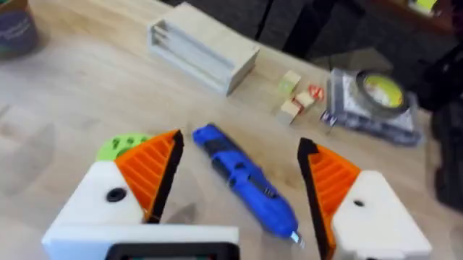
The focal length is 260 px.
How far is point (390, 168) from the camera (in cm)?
49.3
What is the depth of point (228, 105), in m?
0.485
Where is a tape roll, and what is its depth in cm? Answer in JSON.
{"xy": [380, 94], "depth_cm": 54.5}
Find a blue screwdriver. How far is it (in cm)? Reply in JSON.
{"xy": [246, 180], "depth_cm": 36.8}
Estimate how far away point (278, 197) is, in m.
0.362
